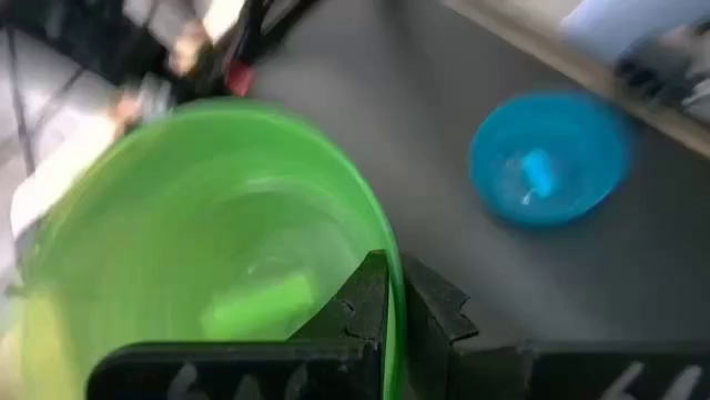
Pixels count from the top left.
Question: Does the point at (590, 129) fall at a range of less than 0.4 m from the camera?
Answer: yes

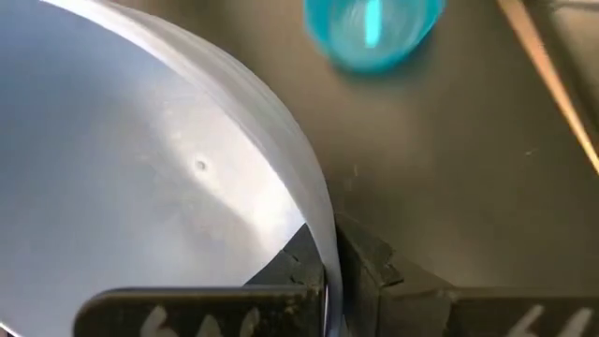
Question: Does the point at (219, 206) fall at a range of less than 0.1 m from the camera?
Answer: no

